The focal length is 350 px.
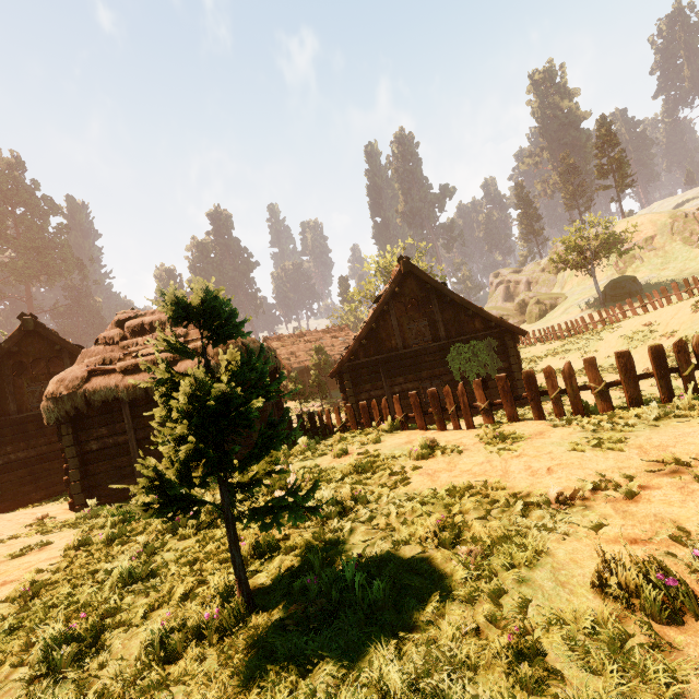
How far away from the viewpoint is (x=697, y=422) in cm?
591

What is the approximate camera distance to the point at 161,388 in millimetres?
3885

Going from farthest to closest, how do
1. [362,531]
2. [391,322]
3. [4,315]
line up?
[4,315]
[391,322]
[362,531]

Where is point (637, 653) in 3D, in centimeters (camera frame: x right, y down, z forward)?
(190, 201, 231)

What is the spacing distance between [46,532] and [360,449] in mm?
8097

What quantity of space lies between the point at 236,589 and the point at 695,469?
19.4 feet

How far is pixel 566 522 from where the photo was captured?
403 cm

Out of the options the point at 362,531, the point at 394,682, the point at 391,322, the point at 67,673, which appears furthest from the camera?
the point at 391,322

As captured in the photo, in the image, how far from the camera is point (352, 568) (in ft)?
11.7

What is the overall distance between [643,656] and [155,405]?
40.8 ft

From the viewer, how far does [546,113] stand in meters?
77.7

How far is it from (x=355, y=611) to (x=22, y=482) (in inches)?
715

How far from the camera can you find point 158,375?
134 inches

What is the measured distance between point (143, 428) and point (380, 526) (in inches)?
384

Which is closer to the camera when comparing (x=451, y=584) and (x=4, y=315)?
(x=451, y=584)

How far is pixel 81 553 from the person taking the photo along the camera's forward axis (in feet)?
21.2

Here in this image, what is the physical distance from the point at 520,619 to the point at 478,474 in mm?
3208

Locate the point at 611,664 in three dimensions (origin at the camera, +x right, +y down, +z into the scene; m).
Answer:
(1.71, 2.06, 2.29)

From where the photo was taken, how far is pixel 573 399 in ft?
26.4

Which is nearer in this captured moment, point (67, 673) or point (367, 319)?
point (67, 673)

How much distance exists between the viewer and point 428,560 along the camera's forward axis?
3.93m

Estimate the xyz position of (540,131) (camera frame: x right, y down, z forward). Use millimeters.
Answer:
(41069, -46953, 75312)

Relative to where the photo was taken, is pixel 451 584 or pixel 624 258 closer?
pixel 451 584
